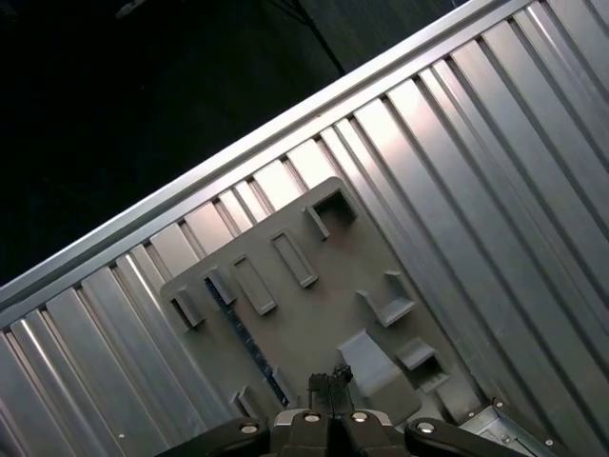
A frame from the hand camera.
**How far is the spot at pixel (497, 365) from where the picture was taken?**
371mm

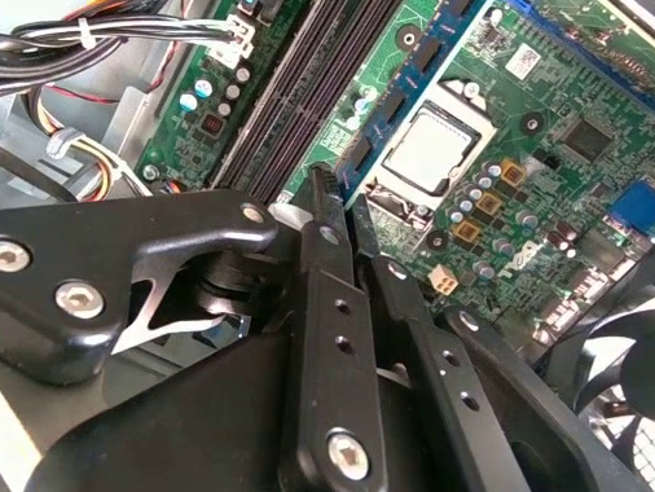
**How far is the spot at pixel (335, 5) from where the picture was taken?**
217mm

